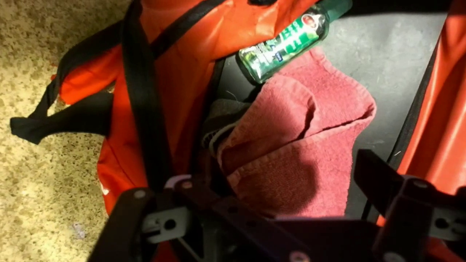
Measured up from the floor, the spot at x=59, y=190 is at 0in.
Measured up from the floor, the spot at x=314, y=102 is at 2in.
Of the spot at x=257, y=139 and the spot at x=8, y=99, the spot at x=8, y=99 is lower.
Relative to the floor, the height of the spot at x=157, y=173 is 5in.
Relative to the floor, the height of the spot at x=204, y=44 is 2in.
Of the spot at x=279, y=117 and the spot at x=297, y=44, the spot at x=297, y=44 is lower.
